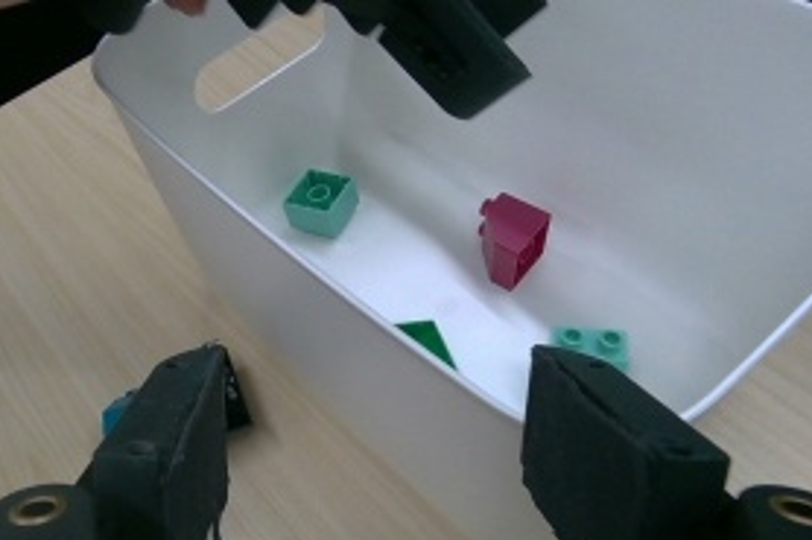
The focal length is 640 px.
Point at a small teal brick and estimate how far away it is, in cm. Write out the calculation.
Location: (319, 205)
Edge pixels: (289, 194), (352, 210)
Apparent span = √((352 − 289)² + (210 − 194)²) = 65 px
Actual span ≈ 3.7 cm
Depth = focal length × actual span ÷ apparent span = 640 × 3.7 ÷ 65 = 36.4 cm
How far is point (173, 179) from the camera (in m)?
0.237
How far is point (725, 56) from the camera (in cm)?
23.2
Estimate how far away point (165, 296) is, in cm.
37.4
